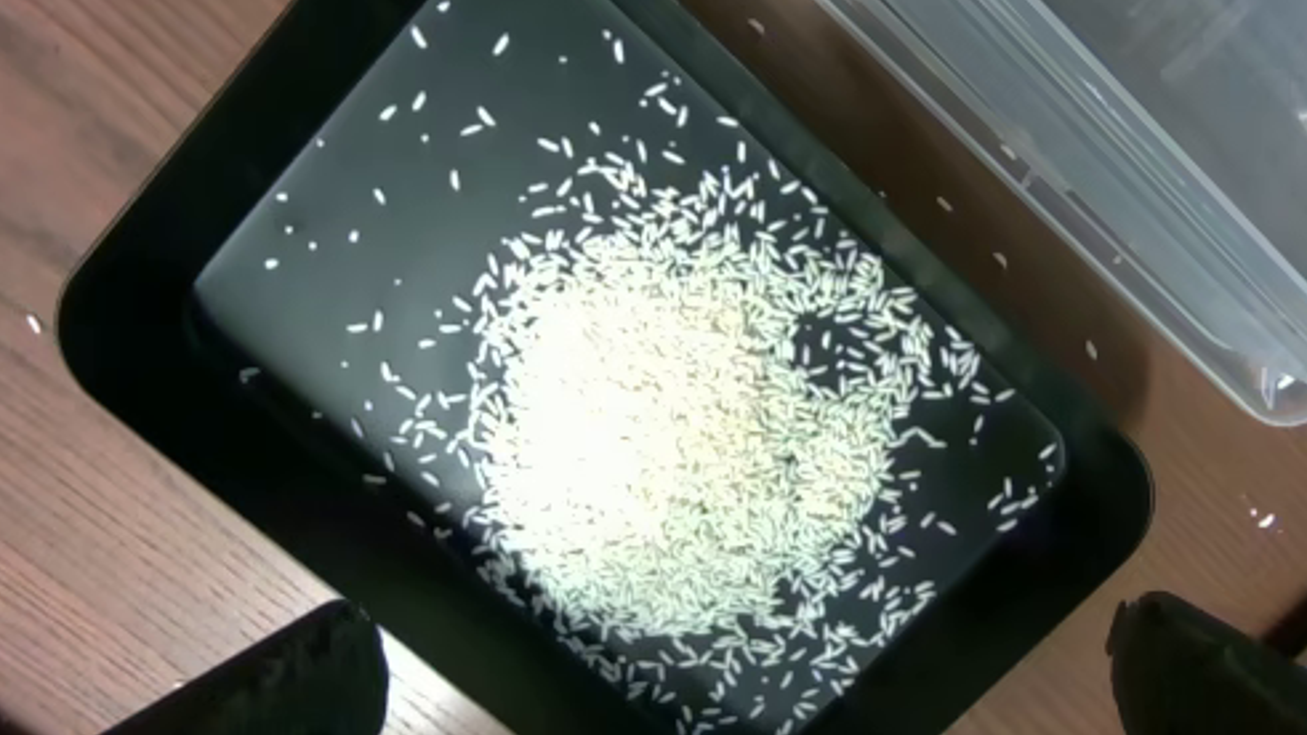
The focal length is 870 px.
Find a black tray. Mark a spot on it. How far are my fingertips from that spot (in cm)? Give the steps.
Where the fingertips would meet: at (732, 642), depth ≈ 9.5 cm
Black tray: at (153, 360), depth ≈ 25.9 cm
Ahead = object depth − fingertip depth = 25.9 − 9.5 = 16.4 cm
Right of the fingertips ≈ -17.7 cm
Down from the fingertips ≈ -2.6 cm
Straight-line distance = √(ahead² + right² + down²) = √(16.4² + (-17.7)² + (-2.6)²) = 24.3 cm
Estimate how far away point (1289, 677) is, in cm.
7.2
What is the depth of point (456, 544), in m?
0.286
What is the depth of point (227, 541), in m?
0.289
